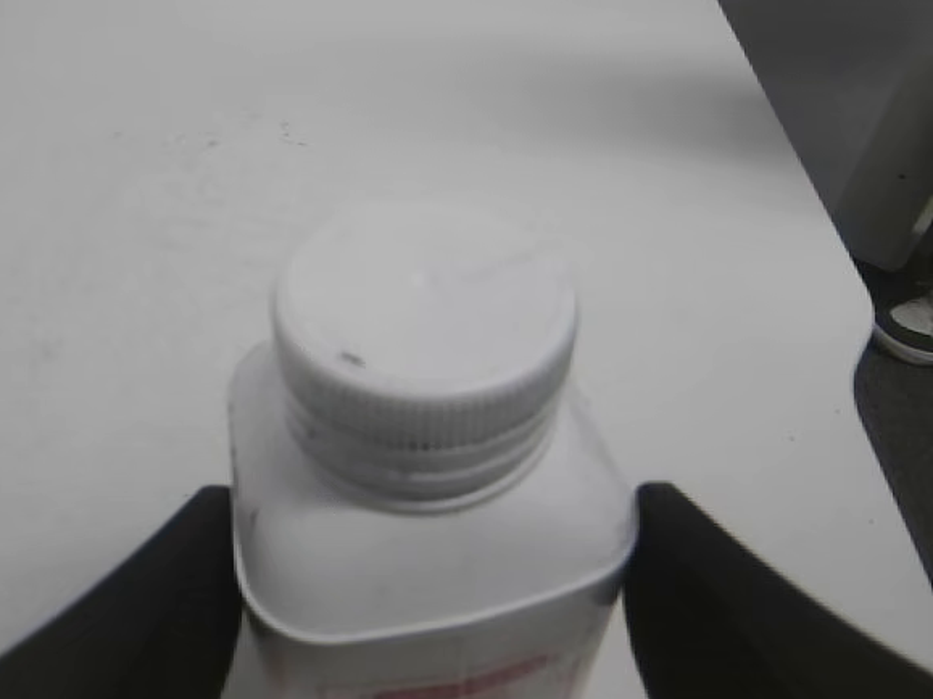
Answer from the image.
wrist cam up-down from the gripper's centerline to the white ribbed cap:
Up by 40 mm.
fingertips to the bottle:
24 mm.
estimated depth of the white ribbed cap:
96 mm.
